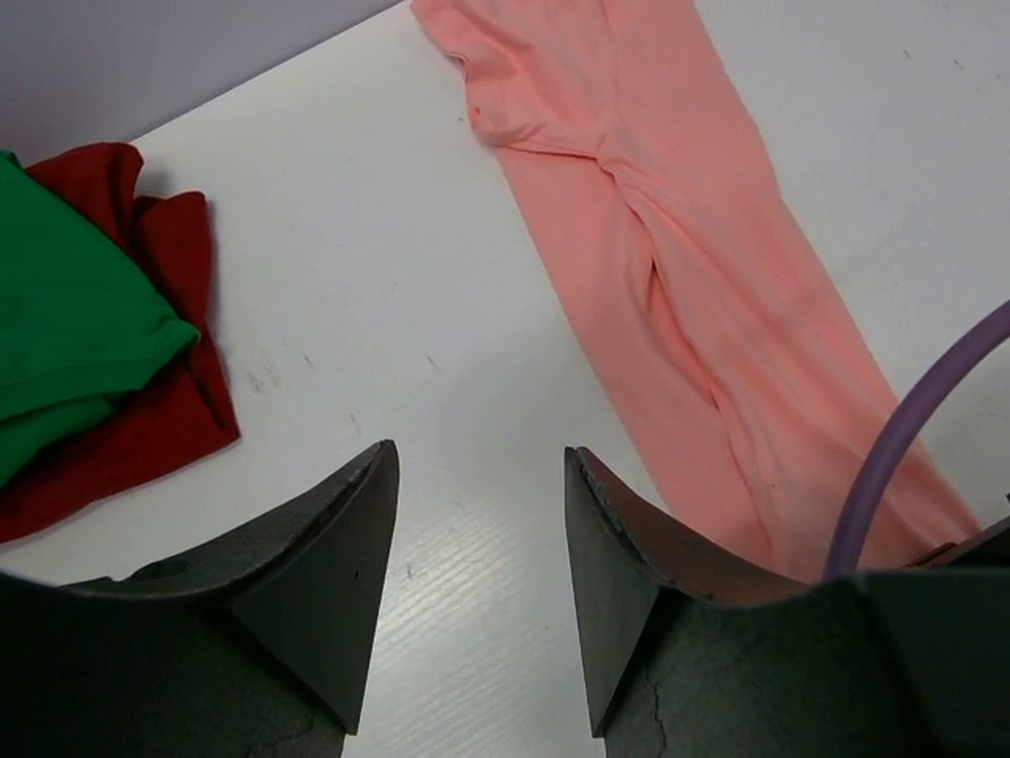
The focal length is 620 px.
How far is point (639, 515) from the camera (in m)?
0.098
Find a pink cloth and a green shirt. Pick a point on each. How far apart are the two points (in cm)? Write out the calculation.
Pink cloth: pixel (745, 386), depth ≈ 38.1 cm
Green shirt: pixel (89, 330), depth ≈ 37.7 cm
Offset across the image ≈ 40.7 cm
Depth offset = 38.1 - 37.7 = 0.4 cm
Total distance = √(offset across the image² + depth offset²) = √(40.7² + 0.4²) = 40.7 cm
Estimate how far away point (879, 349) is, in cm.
39.2
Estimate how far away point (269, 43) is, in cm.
51.0
